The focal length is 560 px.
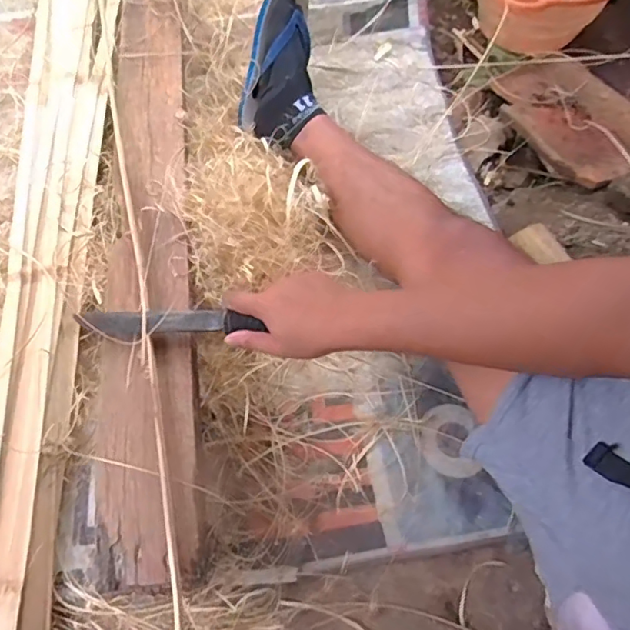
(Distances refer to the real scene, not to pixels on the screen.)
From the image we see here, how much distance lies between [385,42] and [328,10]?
12.2cm

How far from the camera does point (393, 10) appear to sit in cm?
105.7

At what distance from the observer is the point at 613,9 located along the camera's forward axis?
1046 mm

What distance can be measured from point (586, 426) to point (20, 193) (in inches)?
32.21

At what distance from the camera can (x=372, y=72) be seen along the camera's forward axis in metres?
1.044

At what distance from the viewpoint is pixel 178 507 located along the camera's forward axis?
54.5cm

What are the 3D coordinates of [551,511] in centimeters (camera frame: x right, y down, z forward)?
(20.9, 17.5, 52.4)

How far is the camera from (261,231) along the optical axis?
738 millimetres

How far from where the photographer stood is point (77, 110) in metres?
0.909

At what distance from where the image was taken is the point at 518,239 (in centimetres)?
77.2

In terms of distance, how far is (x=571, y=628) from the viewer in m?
0.473

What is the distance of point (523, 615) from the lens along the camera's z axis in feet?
2.071

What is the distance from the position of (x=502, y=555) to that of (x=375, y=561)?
144mm

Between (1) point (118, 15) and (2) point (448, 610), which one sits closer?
(2) point (448, 610)

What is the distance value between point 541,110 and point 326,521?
0.743 metres

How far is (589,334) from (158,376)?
1.356 ft

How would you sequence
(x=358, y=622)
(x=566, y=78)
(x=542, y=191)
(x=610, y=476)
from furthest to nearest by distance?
1. (x=566, y=78)
2. (x=542, y=191)
3. (x=358, y=622)
4. (x=610, y=476)

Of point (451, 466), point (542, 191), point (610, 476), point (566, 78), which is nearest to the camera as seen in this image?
point (610, 476)

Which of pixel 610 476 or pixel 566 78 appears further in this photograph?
pixel 566 78

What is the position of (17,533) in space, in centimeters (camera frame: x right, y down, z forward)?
(-33.3, 24.4, 60.1)

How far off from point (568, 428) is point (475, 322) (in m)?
0.134

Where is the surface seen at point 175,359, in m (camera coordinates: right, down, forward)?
(-0.160, 0.051, 0.627)

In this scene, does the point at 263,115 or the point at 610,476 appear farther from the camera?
the point at 263,115
